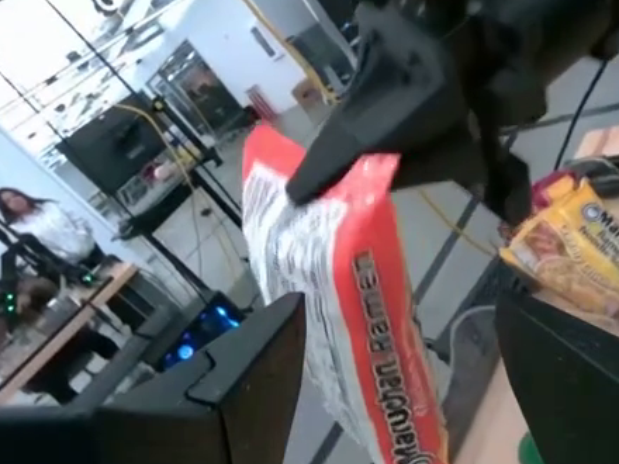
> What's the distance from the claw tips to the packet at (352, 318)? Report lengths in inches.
1.4
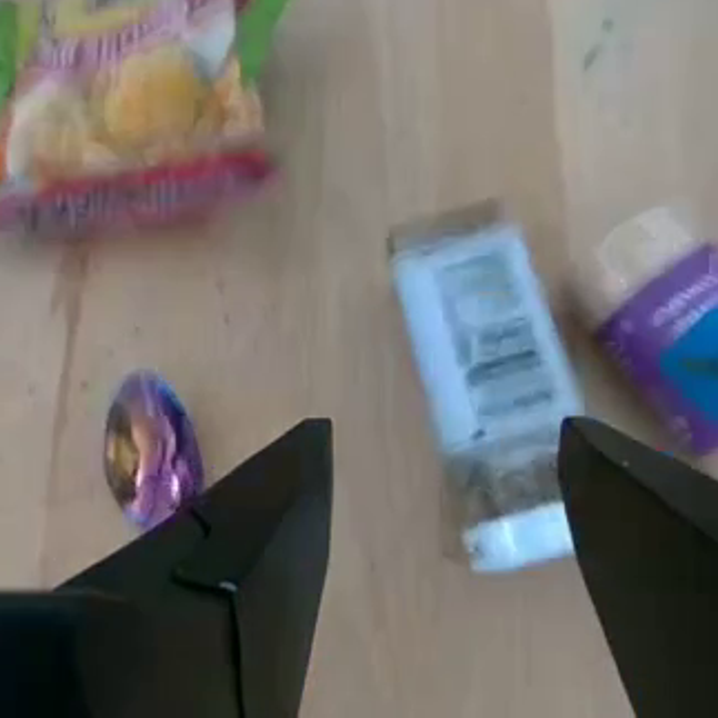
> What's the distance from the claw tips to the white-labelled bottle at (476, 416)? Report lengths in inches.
3.8
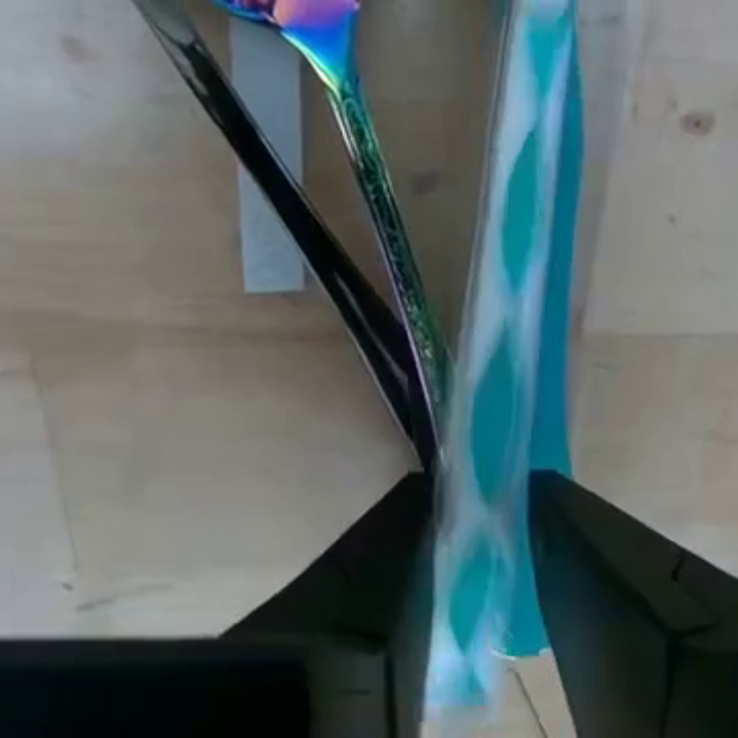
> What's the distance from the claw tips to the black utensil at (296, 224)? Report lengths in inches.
2.0
